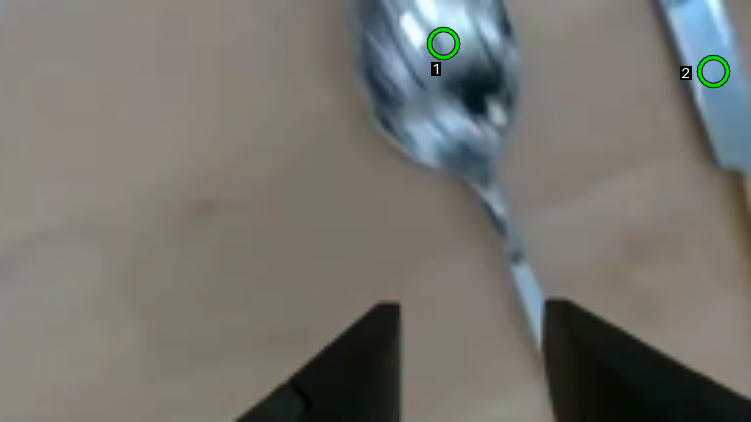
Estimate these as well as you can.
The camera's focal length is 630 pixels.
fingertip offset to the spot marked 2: 8.0 cm right; 3.1 cm up; 9.1 cm forward
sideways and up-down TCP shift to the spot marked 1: 0.3 cm left; 4.3 cm up
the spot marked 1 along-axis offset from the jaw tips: 4.8 cm
